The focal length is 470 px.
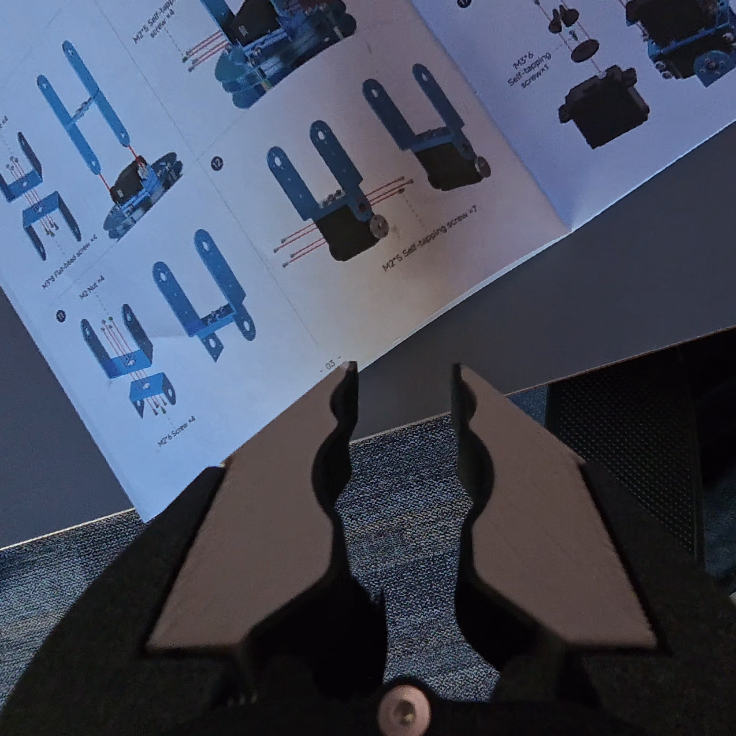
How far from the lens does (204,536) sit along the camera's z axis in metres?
0.078

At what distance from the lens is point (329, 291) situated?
17.5cm

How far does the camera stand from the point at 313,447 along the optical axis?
98 millimetres

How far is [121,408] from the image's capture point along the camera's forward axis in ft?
0.677

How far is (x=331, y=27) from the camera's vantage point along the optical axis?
7.14 inches

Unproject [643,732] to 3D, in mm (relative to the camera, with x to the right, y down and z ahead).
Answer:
(30, 39, 44)

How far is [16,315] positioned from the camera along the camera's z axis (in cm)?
22.3

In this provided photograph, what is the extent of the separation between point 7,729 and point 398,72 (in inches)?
7.84

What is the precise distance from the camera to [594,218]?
0.170m

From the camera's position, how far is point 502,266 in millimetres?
166

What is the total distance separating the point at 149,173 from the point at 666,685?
22.4 centimetres

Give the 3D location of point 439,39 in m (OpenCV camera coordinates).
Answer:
(0.029, -0.120, 0.185)

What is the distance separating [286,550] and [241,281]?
133 mm

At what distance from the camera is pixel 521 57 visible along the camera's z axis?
0.179m

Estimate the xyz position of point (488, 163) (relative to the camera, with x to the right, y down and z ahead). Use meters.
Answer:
(0.045, -0.072, 0.173)
